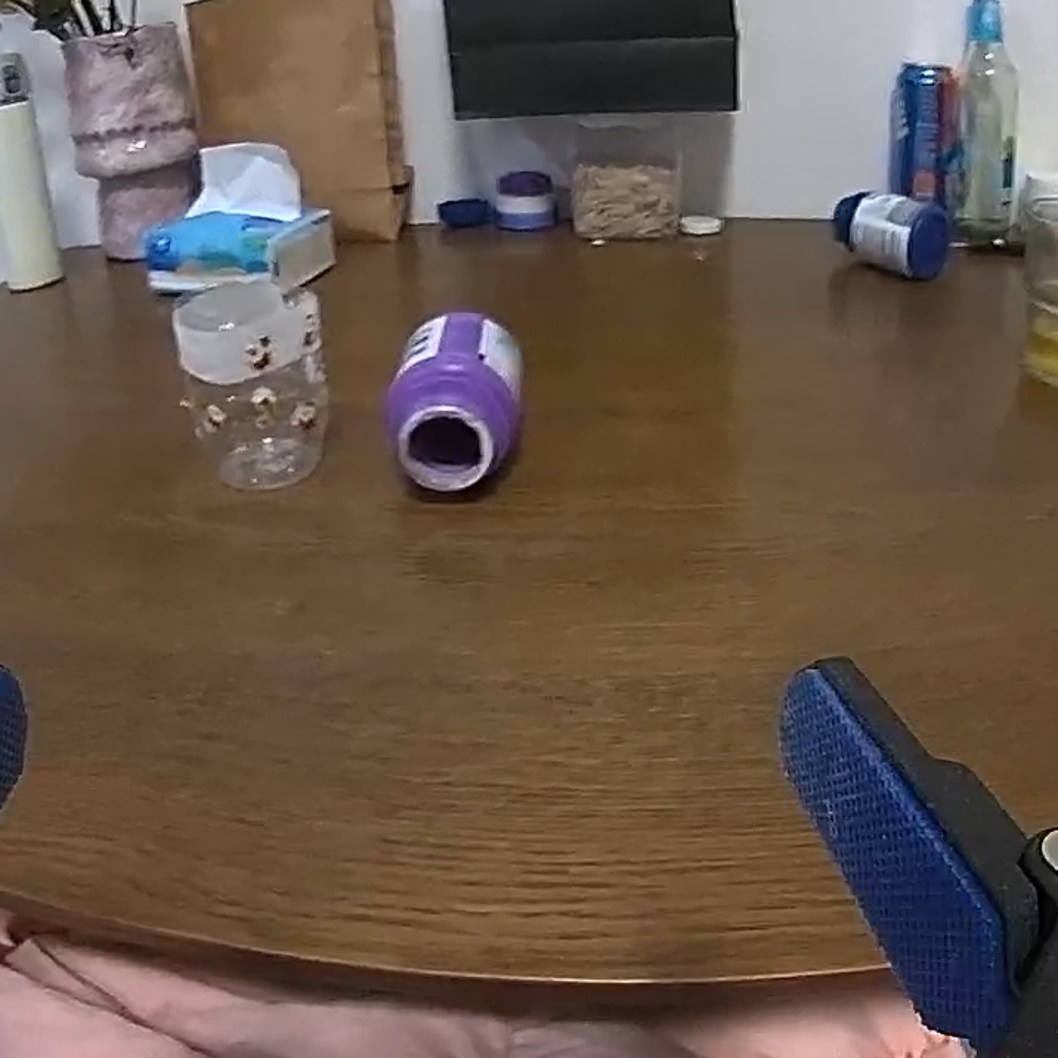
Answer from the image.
Input: If the cup were dragged vertically to the bottom of the photo, would the bottom-right quarter contain it?
Output: no
Input: Measured horizontally, which side edge of the photo is a longer distance from the cup: right or left?
Output: right
